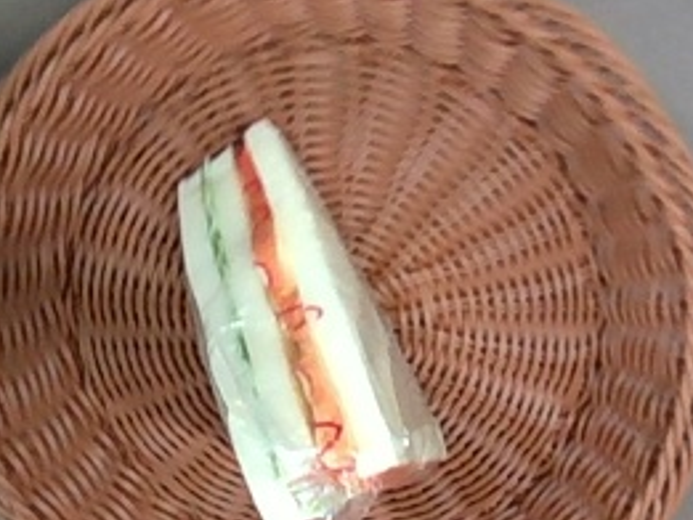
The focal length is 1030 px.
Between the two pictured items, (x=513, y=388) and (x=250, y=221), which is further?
(x=513, y=388)

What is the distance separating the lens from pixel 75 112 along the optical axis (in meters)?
0.386

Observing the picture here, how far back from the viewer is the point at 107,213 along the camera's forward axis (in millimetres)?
418

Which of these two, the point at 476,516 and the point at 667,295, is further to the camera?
the point at 476,516

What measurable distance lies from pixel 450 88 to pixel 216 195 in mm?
98

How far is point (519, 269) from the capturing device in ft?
1.320

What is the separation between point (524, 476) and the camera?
0.427m

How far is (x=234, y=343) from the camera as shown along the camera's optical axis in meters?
0.343

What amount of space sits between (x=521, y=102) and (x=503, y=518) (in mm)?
173

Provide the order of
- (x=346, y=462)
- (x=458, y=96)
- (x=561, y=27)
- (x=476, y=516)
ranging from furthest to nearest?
(x=476, y=516), (x=458, y=96), (x=561, y=27), (x=346, y=462)

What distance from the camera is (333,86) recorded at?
0.398m

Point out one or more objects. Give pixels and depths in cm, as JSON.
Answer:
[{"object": "sandwich", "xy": [301, 332], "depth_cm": 33.5}]

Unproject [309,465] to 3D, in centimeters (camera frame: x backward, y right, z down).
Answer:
(-31.4, -1.1, 6.3)

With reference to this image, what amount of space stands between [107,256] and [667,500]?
0.239 meters

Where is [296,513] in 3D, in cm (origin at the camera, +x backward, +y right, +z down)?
(-31.6, -1.5, 7.9)

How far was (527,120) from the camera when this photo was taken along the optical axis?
15.73 inches

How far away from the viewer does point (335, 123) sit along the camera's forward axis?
40.0 centimetres

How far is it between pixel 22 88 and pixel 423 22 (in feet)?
0.471
